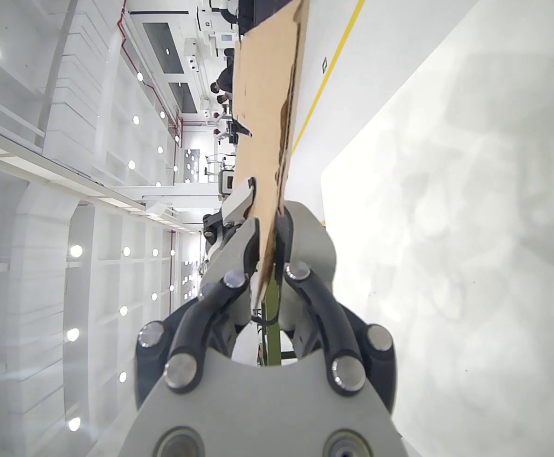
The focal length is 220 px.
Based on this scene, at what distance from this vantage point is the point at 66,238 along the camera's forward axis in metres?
3.867

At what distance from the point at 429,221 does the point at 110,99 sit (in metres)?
6.126

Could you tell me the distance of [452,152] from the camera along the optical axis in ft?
0.873

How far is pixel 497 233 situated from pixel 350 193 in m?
0.339

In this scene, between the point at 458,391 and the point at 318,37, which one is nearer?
the point at 458,391

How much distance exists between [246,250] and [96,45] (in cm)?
648.4

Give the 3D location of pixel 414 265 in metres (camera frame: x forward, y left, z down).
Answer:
(0.351, -0.218, 0.059)

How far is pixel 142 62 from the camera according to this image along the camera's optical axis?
18.055ft

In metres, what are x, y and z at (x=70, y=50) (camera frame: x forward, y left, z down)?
(3.447, 3.784, -3.242)

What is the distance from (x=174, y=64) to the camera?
5958mm

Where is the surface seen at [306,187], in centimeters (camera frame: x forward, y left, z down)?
(279.8, -35.8, -52.4)

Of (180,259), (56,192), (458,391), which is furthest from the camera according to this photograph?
(180,259)

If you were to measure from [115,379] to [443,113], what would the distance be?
6700mm

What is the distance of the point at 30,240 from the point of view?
321.5cm

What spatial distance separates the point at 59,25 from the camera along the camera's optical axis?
10.950 feet

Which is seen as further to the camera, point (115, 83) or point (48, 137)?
point (115, 83)

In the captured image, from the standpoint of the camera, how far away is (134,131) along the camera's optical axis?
542.0 centimetres

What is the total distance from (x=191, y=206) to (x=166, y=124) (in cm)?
337.1

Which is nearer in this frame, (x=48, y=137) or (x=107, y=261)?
(x=48, y=137)

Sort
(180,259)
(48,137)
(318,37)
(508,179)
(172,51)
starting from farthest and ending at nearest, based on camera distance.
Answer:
(180,259)
(172,51)
(48,137)
(318,37)
(508,179)

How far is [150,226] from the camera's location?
6.522m

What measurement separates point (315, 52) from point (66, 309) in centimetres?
583.3

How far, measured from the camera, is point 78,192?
12.739 ft
